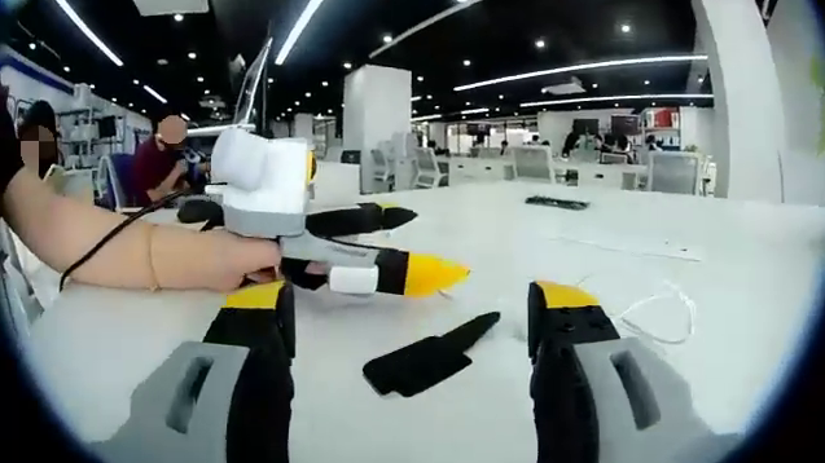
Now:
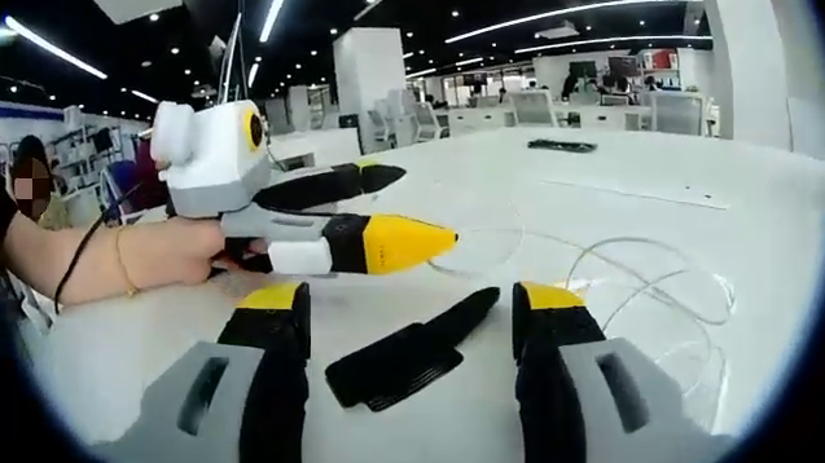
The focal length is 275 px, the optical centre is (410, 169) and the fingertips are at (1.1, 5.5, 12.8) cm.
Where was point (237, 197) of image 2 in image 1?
[297, 225]
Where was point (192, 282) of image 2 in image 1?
[220, 289]
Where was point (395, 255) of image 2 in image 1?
[423, 283]
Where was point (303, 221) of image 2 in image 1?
[356, 251]
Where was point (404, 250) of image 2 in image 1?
[430, 279]
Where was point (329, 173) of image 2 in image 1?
[355, 210]
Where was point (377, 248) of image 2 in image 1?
[412, 277]
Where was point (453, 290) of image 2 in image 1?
[460, 313]
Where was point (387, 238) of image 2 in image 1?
[420, 270]
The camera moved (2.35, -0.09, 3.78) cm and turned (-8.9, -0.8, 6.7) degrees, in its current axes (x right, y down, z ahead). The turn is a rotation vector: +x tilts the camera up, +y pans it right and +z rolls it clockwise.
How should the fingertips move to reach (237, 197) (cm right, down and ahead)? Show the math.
In image 1: (297, 225)
Lens distortion: too large to triangulate
Depth by eye ≈ 13.9 cm
Right of the camera ≈ -10.3 cm
Down from the camera ≈ 1.7 cm
Offset = (right, down, depth) - fingertips = (-10.3, 1.7, 13.9) - (1.1, 5.5, 12.8) = (-11.4, -3.8, 1.1) cm
Is that point where the fingertips would close? no
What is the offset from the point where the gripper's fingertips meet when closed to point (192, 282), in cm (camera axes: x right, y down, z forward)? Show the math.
In image 1: (220, 289)
Lens distortion: too large to triangulate
Depth by eye ≈ 15.1 cm
Right of the camera ≈ -17.3 cm
Down from the camera ≈ 9.0 cm
Offset = (right, down, depth) - fingertips = (-17.3, 9.0, 15.1) - (1.1, 5.5, 12.8) = (-18.4, 3.5, 2.3) cm
Is that point where the fingertips would close? no
